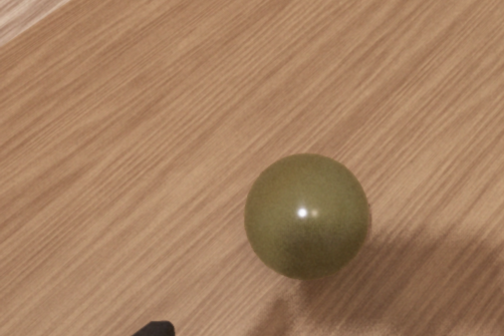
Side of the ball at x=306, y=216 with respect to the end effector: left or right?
left
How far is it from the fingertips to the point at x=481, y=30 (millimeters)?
204
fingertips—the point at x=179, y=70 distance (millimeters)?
197
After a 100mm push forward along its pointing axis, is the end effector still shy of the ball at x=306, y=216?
no
